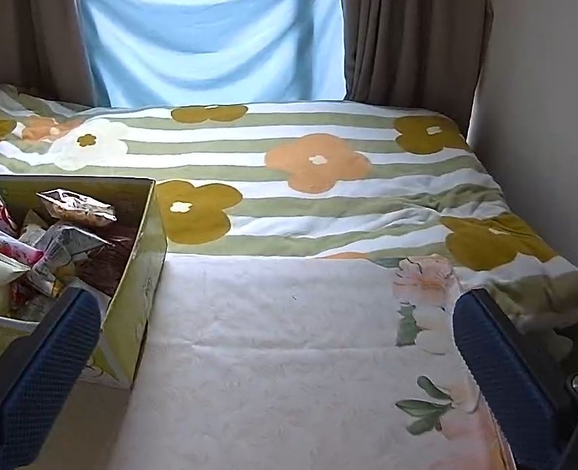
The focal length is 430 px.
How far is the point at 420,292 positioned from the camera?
0.552m

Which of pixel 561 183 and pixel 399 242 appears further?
pixel 561 183

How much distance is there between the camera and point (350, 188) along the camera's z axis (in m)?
1.068

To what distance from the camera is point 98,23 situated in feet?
4.818

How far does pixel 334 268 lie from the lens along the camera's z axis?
59.7 cm

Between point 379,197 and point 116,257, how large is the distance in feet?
2.278

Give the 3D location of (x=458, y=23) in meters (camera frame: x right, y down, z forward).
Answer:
(0.612, -0.726, 1.275)

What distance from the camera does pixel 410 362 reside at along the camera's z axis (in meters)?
0.468

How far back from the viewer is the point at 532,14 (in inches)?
37.02

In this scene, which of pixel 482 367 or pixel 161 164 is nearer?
pixel 482 367

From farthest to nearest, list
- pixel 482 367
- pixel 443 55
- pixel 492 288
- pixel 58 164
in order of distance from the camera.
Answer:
pixel 443 55 → pixel 58 164 → pixel 492 288 → pixel 482 367

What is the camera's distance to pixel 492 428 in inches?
14.69

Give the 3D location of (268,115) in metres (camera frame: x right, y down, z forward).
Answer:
(-0.066, -0.387, 1.341)

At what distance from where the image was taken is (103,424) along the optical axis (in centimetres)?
39.8

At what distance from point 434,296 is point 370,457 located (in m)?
0.246

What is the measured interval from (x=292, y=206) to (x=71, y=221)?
0.610 m

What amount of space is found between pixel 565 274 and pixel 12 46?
6.579 feet

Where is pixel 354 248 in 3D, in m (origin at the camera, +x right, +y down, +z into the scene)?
(0.131, 0.029, 0.842)

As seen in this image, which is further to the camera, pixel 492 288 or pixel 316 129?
pixel 316 129

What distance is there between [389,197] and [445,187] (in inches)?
6.20

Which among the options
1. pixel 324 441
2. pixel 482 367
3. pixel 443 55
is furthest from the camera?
pixel 443 55

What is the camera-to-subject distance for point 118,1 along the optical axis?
1.415m

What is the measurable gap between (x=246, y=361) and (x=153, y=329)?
0.414 ft
